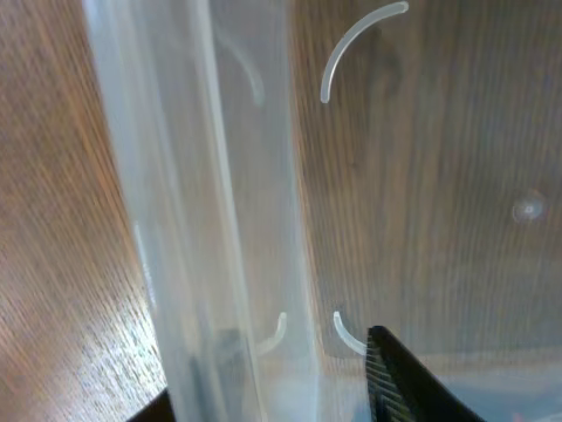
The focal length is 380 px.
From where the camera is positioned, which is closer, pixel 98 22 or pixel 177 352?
pixel 98 22

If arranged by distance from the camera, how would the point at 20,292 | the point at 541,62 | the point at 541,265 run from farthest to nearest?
1. the point at 20,292
2. the point at 541,265
3. the point at 541,62

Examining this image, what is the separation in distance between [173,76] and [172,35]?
12 millimetres

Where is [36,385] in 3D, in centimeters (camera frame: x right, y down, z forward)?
(-11.9, 8.5, 19.3)

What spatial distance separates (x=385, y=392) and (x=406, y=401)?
0.57 inches

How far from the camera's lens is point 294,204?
0.142 m

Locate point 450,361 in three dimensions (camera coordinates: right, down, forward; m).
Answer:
(0.080, 0.071, 0.173)

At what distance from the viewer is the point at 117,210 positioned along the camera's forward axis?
0.494 ft

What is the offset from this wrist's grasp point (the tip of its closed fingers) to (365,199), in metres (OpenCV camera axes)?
(0.026, -0.038, 0.047)

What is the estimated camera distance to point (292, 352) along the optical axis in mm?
171

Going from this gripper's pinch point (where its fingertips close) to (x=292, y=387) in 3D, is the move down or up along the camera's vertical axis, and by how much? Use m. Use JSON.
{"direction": "down", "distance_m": 0.050}

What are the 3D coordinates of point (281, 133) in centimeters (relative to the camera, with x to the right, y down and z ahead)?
(0.0, -2.7, 13.1)

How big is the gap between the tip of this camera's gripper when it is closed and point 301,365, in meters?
0.088

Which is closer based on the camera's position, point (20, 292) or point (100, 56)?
point (100, 56)

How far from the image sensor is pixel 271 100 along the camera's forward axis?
0.127 m

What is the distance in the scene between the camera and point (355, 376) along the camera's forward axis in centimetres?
17.9

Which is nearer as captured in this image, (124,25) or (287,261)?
(124,25)

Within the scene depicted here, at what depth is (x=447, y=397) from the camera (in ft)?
0.192

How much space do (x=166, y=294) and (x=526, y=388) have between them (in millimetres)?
177

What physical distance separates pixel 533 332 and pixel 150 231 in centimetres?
17.1

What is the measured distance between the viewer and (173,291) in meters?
0.157

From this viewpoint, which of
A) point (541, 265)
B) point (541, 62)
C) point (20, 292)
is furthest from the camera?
point (20, 292)

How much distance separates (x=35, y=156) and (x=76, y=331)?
0.082 meters

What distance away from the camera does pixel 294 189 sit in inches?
5.50

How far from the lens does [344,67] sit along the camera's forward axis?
123mm

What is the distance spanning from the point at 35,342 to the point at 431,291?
0.592 ft

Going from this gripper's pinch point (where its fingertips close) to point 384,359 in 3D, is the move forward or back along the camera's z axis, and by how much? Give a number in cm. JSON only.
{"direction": "back", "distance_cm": 2.2}
